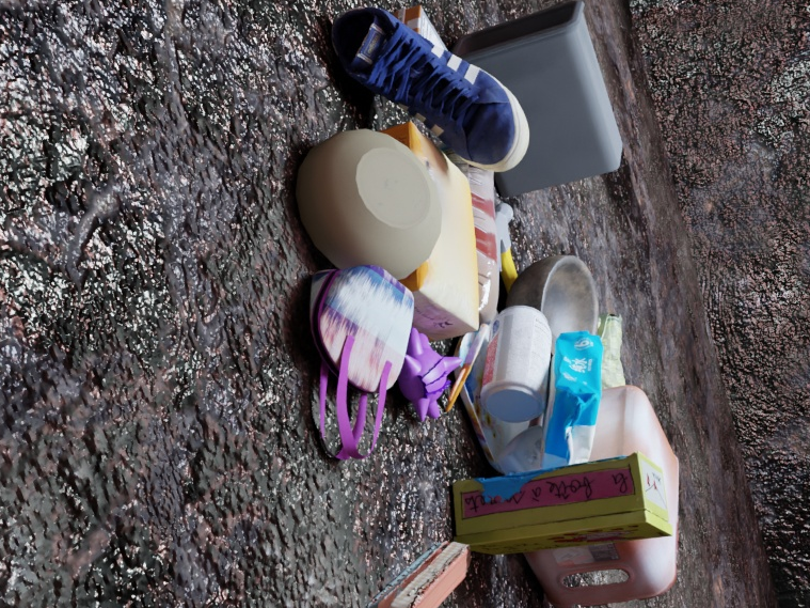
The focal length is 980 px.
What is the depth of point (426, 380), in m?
0.992
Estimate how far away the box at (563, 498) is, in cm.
108.7
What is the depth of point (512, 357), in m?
1.161
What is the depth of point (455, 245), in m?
1.020
